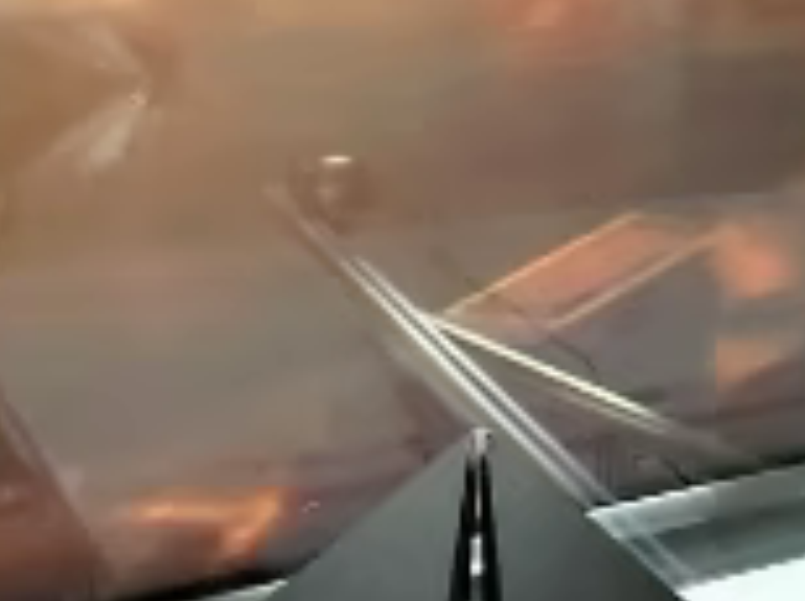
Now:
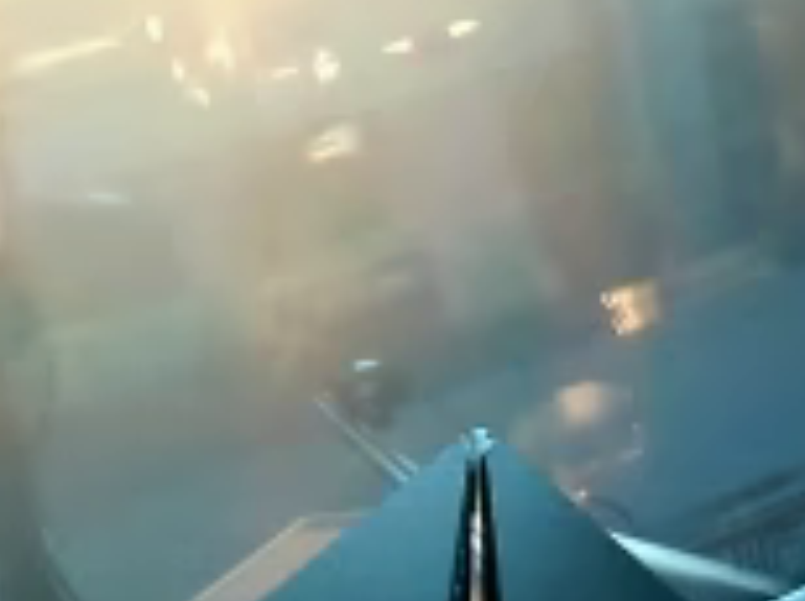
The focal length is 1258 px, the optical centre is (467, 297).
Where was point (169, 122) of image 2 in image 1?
out of view
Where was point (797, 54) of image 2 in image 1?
out of view
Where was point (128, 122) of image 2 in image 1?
out of view
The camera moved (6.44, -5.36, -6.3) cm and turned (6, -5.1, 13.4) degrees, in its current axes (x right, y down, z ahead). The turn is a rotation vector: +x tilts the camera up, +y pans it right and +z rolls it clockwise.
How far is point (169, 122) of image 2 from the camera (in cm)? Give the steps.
Match in image 1: out of view, so can't triangulate
Depth by eye ≈ 35.2 cm
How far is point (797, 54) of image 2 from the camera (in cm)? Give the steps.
Match in image 1: out of view, so can't triangulate
Depth by eye ≈ 42.0 cm
